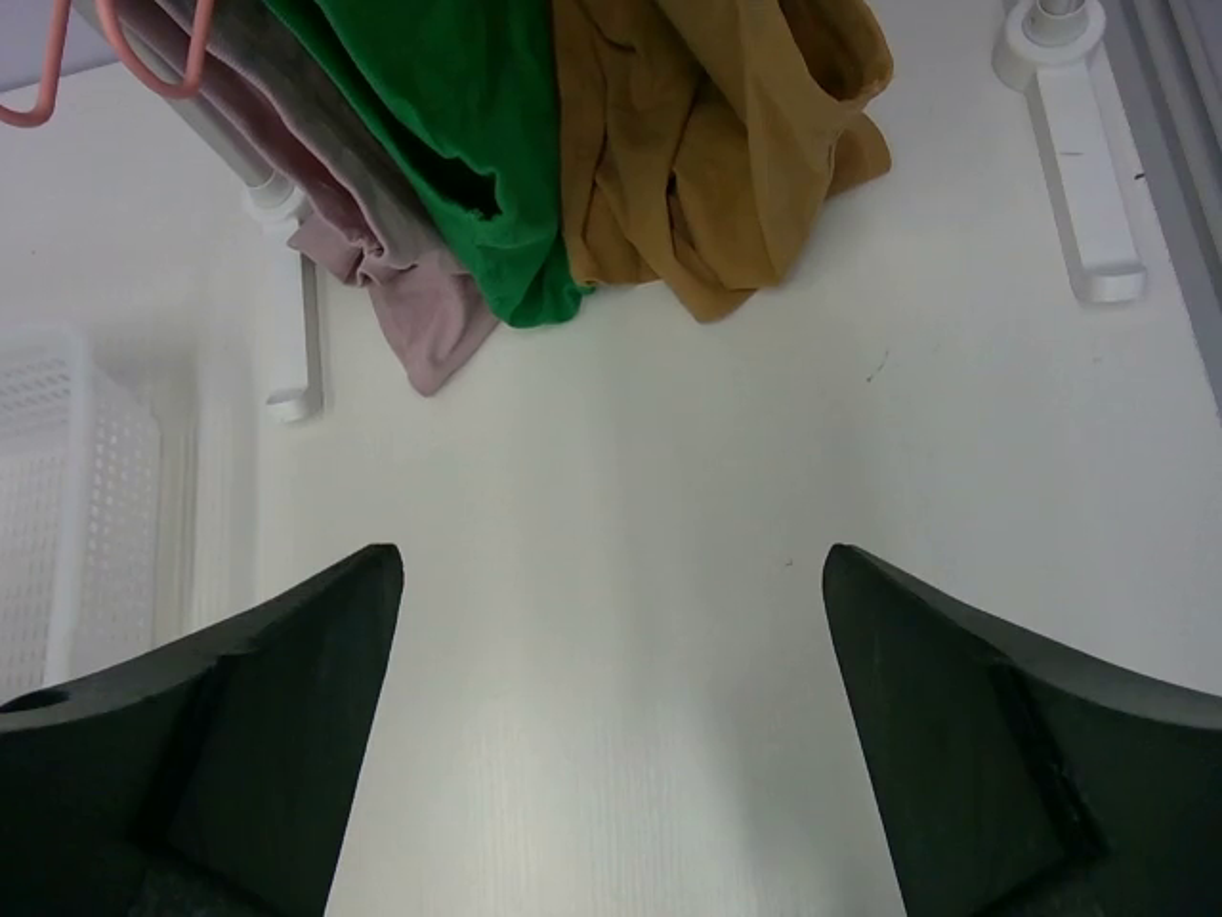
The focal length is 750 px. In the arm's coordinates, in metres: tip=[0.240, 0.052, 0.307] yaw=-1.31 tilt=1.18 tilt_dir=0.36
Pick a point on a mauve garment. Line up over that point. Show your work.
Mauve garment: at (358, 234)
Where the gripper would land: (736, 648)
Offset right in the picture: about -0.161 m
Offset up in the picture: about 0.192 m
Picture right, in the arm's axes = (cos(yaw), sin(yaw)) = (cos(-1.31), sin(-1.31)) = (0.258, -0.966)
Picture up, in the arm's axes = (-sin(yaw), cos(yaw)) = (0.966, 0.258)
Move = offset right * picture right + offset up * picture up = -0.161 * (0.258, -0.966) + 0.192 * (0.966, 0.258) = (0.144, 0.205) m
Goal = tip + move = (0.240, 0.052) + (0.144, 0.205) = (0.384, 0.257) m
Distance to move = sqrt(0.144^2 + 0.205^2) = 0.251 m
Lined up before the move (within 0.02 m)? 0.251 >= 0.02, so no
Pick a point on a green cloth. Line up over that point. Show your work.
Green cloth: at (447, 77)
Where the gripper would land: (736, 648)
Offset right in the picture: about -0.104 m
Offset up in the picture: about 0.247 m
Picture right, in the arm's axes = (cos(yaw), sin(yaw)) = (cos(-1.31), sin(-1.31)) = (0.258, -0.966)
Picture up, in the arm's axes = (-sin(yaw), cos(yaw)) = (0.966, 0.258)
Move = offset right * picture right + offset up * picture up = -0.104 * (0.258, -0.966) + 0.247 * (0.966, 0.258) = (0.212, 0.164) m
Goal = tip + move = (0.240, 0.052) + (0.212, 0.164) = (0.452, 0.216) m
Distance to move = sqrt(0.212^2 + 0.164^2) = 0.268 m
Lined up before the move (within 0.02 m)? 0.268 >= 0.02, so no
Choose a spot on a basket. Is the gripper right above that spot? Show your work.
Basket: at (79, 440)
Where the gripper would land: (736, 648)
Offset right in the picture: about -0.368 m
Offset up in the picture: about 0.118 m
Picture right, in the arm's axes = (cos(yaw), sin(yaw)) = (cos(-1.31), sin(-1.31)) = (0.258, -0.966)
Picture up, in the arm's axes = (-sin(yaw), cos(yaw)) = (0.966, 0.258)
Move = offset right * picture right + offset up * picture up = -0.368 * (0.258, -0.966) + 0.118 * (0.966, 0.258) = (0.019, 0.386) m
Goal = tip + move = (0.240, 0.052) + (0.019, 0.386) = (0.259, 0.438) m
Distance to move = sqrt(0.019^2 + 0.386^2) = 0.386 m
Lined up (within 0.02 m)? 0.386 >= 0.02, so no
